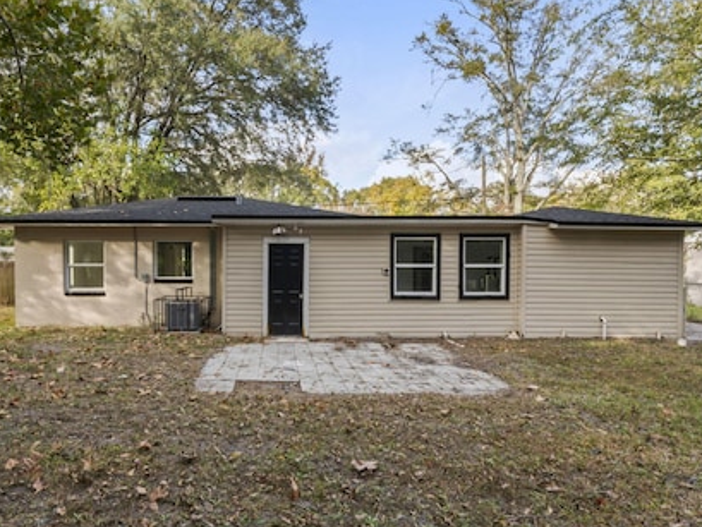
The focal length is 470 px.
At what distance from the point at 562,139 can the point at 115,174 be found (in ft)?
50.1

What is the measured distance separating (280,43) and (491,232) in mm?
9290

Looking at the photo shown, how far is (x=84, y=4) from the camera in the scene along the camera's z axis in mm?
11664

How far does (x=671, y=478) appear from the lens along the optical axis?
3.82 meters

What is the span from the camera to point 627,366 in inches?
309

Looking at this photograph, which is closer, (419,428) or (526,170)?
(419,428)

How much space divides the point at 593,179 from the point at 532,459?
18.6 m

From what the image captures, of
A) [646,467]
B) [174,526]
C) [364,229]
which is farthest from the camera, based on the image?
[364,229]

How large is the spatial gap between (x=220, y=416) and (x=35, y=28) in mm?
4016

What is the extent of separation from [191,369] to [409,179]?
2913cm

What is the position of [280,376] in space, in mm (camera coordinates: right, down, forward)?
(-996, 1554, 6248)

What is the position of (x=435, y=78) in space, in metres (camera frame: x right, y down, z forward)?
(3.25, -7.56, 20.07)

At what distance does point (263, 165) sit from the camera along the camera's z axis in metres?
17.8

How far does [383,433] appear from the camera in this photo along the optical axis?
4.24 meters

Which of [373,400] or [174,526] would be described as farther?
[373,400]

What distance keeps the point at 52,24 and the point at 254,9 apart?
553 inches

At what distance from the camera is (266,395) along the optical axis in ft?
17.3

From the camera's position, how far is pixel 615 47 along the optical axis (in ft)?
54.9

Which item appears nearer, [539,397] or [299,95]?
[539,397]

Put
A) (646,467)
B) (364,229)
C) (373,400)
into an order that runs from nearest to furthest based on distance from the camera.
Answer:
(646,467) < (373,400) < (364,229)

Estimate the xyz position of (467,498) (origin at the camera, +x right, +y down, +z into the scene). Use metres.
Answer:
(0.75, 1.56, 3.19)

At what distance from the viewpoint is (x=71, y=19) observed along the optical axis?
394cm

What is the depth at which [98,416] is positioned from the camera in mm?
4214
